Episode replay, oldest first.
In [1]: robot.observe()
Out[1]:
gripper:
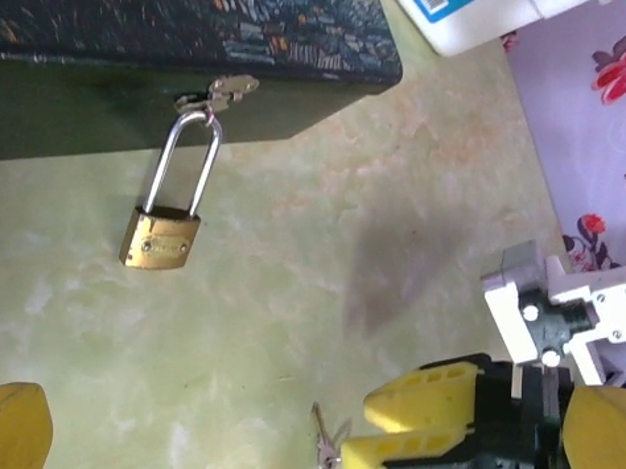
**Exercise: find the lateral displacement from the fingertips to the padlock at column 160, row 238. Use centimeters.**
That's 6.3 centimeters to the left.

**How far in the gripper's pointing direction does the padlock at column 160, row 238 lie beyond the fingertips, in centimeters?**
The padlock at column 160, row 238: 11.9 centimeters.

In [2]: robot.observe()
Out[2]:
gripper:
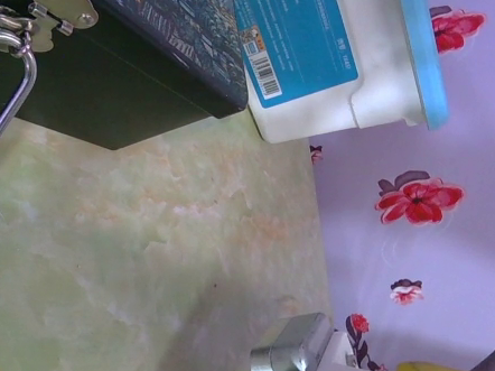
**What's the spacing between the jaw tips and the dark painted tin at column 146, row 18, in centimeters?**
The gap is 11.7 centimeters.

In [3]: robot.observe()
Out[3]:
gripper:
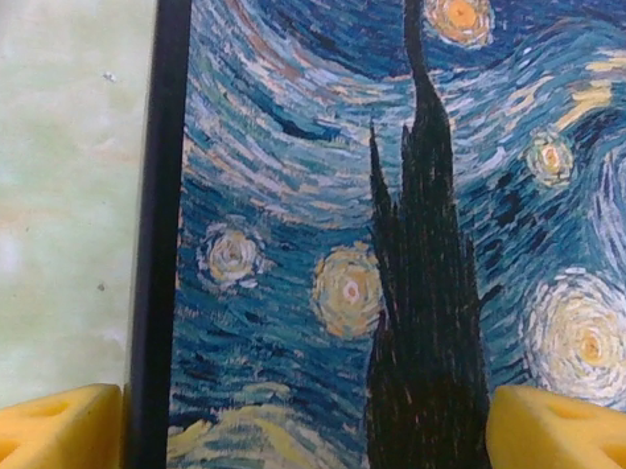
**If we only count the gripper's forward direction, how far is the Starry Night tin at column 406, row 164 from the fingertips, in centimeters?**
2.2 centimeters forward.

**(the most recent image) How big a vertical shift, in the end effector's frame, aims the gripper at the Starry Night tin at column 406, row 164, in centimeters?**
Just 3.3 centimeters up.

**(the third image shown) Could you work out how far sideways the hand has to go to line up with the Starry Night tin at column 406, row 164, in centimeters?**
Close to 1.8 centimeters to the right.

